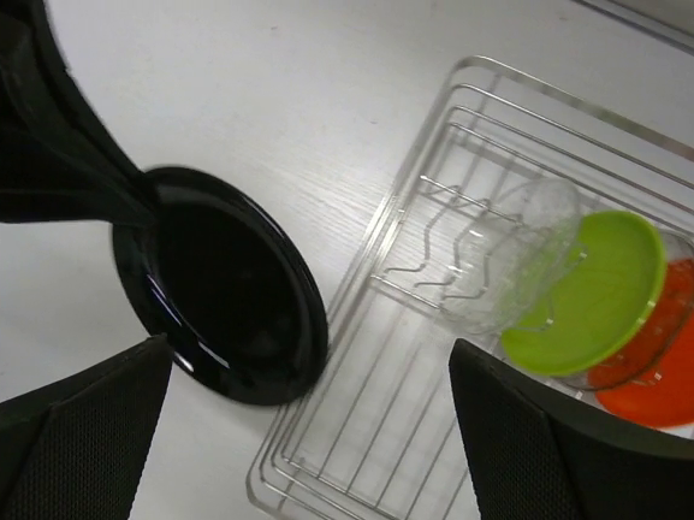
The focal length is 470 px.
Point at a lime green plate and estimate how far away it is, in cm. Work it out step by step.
Location: (605, 300)
Opposite edges: (541, 373), (647, 221)
Apparent span = √((647 - 541)² + (373 - 221)²) = 185 px
True span ≈ 13.8 cm
Distance from the camera = focal length × true span / apparent span = 470 × 13.8 / 185 = 35.1 cm
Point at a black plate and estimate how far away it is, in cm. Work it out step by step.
Location: (217, 279)
Opposite edges: (158, 216), (310, 386)
Apparent span = √((310 - 158)² + (386 - 216)²) = 228 px
True span ≈ 13.4 cm
Distance from the camera = focal length × true span / apparent span = 470 × 13.4 / 228 = 27.6 cm
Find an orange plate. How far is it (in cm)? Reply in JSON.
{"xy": [677, 397], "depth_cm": 34.5}
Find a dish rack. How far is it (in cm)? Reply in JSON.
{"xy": [359, 466], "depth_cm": 46.1}
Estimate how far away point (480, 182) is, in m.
0.48
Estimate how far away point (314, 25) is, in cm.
50.3
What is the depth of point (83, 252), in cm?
49.8
